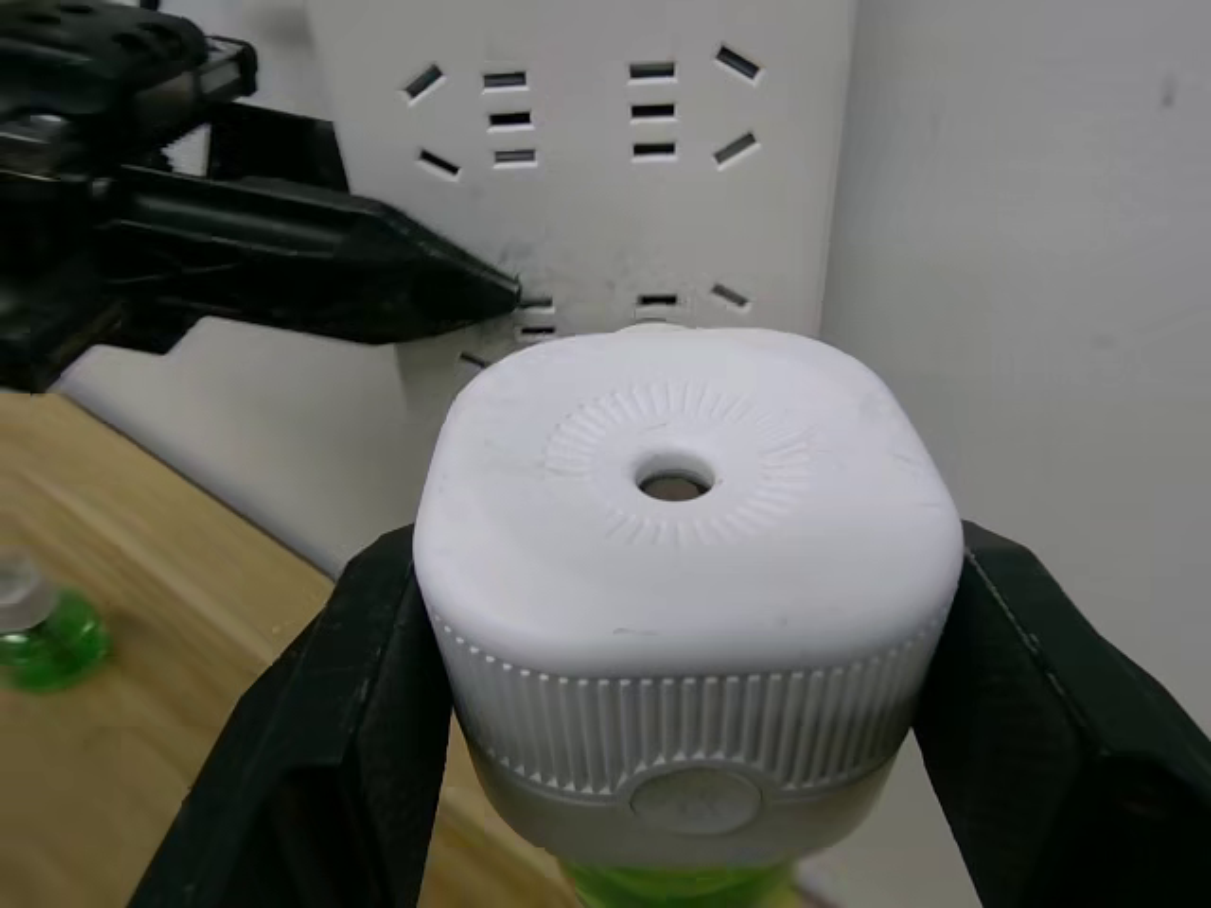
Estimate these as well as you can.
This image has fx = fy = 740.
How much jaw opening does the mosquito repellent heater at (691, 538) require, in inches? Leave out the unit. 2.0
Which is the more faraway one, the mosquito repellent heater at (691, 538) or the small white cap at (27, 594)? small white cap
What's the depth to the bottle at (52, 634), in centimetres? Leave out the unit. 34.0
